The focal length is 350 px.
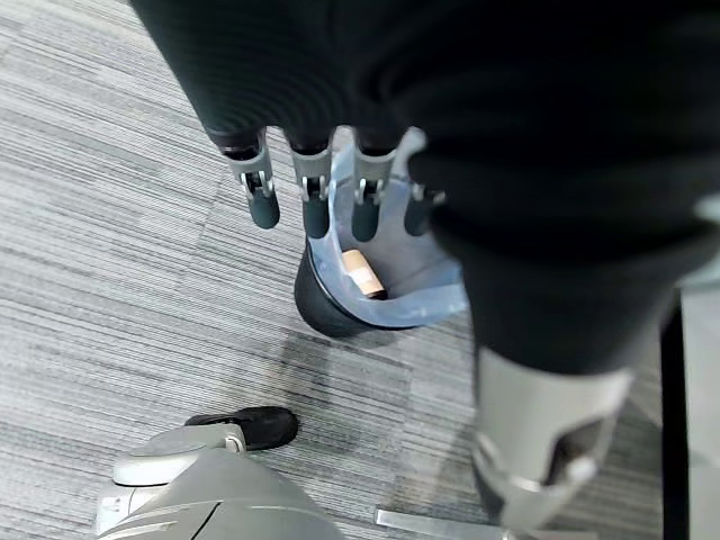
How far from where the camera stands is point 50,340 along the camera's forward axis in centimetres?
51.2

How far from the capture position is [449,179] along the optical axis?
6.5 cm

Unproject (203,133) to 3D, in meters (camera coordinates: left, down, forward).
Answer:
(0.291, -0.278, 0.625)

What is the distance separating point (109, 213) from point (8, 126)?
0.206m

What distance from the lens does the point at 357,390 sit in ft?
2.026

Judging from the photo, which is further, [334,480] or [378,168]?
[334,480]

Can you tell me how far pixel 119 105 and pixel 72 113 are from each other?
7.2 cm

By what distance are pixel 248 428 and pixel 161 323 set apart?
0.700 ft

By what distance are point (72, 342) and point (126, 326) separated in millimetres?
72

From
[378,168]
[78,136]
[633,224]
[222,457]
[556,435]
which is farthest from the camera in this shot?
[78,136]

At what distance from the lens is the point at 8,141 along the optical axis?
1.788 ft

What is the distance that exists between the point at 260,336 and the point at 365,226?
450mm

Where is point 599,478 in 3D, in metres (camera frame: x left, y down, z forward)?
(-0.466, 0.380, 0.711)

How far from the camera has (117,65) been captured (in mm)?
610

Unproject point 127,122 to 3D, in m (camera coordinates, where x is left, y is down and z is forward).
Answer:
(0.406, -0.285, 0.598)

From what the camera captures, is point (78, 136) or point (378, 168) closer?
point (378, 168)

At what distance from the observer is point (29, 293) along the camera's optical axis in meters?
0.516

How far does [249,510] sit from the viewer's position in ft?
0.565

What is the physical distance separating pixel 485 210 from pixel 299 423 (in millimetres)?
586

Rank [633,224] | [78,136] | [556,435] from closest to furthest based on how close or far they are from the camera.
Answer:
[633,224] → [556,435] → [78,136]

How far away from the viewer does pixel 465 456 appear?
651 mm

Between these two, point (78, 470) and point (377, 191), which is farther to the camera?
point (78, 470)

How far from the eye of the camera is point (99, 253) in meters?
0.550
